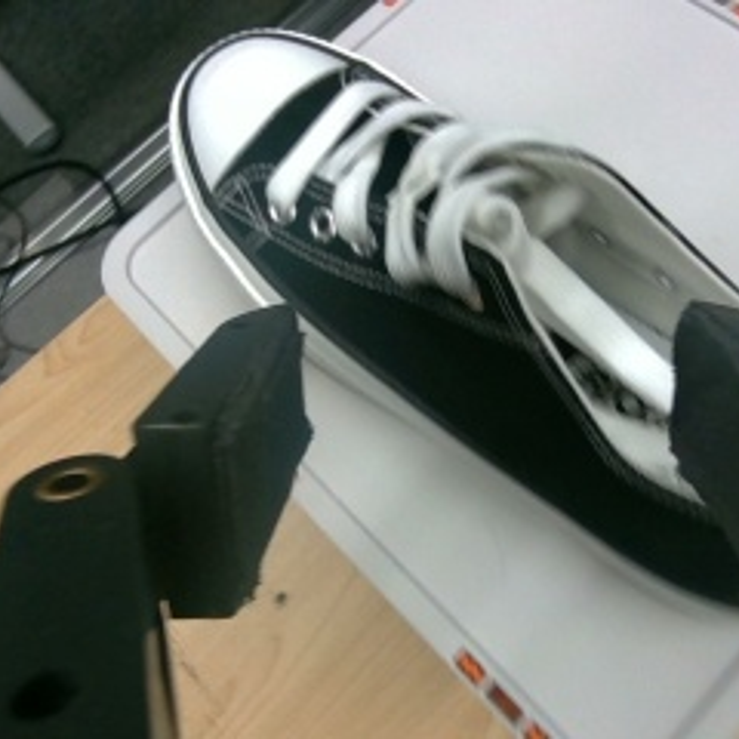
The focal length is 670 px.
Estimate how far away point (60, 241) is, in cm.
125.7
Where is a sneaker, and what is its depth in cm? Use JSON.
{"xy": [475, 266], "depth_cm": 17.7}
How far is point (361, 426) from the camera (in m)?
0.220
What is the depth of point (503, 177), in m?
0.178
